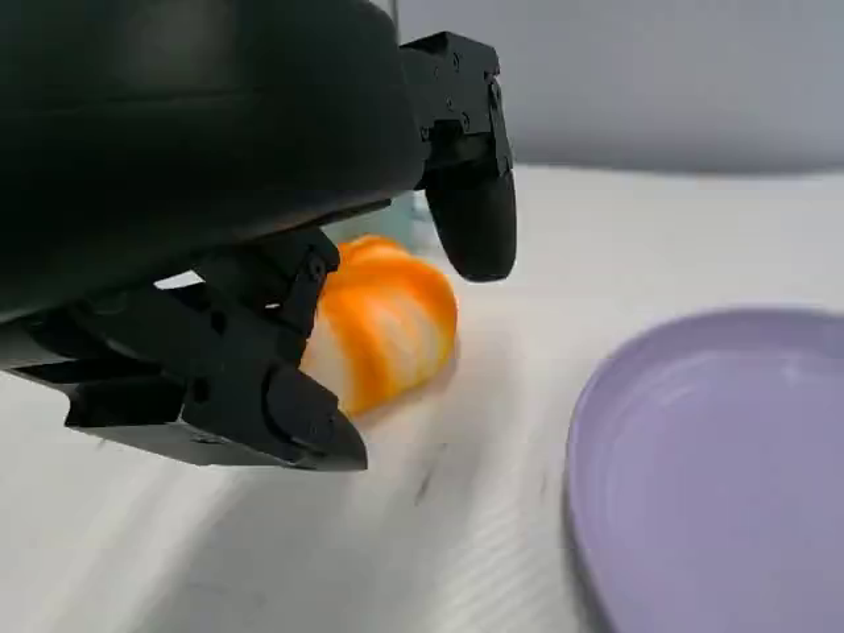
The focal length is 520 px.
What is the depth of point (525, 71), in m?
0.409
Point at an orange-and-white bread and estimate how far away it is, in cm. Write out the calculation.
Position in the image: (385, 326)
Edge pixels: (352, 414), (412, 256)
Size in pixels = √((412 − 352)² + (414 − 256)²) = 169 px
Actual size ≈ 7.5 cm
Distance from the camera = focal length × actual size / size in pixels = 520 × 7.5 / 169 = 23.1 cm
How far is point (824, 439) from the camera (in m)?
0.206
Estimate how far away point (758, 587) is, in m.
0.162
